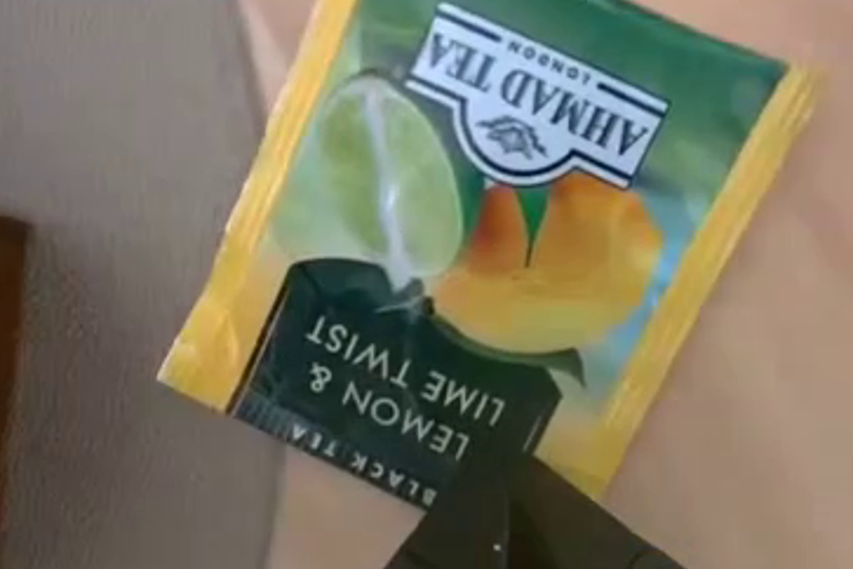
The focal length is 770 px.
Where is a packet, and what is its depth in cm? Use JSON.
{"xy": [522, 151], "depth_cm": 9.8}
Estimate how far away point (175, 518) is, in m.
0.111
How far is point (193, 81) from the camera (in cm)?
10.6
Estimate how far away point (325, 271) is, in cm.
10.3
